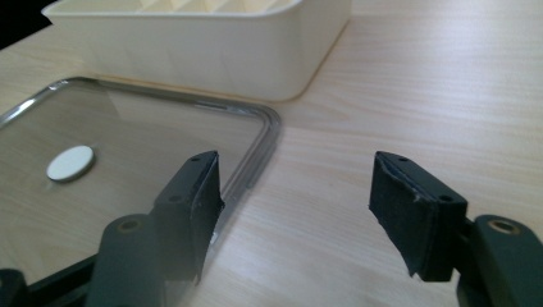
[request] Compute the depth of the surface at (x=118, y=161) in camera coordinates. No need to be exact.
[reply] 22 cm
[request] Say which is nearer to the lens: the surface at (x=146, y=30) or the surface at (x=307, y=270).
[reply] The surface at (x=307, y=270)
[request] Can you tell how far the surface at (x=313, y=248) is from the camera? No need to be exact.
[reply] 14 cm
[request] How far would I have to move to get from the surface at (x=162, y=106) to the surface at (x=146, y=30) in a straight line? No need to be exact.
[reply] 7 cm
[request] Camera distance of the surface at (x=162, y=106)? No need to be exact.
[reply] 26 cm
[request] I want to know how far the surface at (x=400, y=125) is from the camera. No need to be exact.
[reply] 19 cm
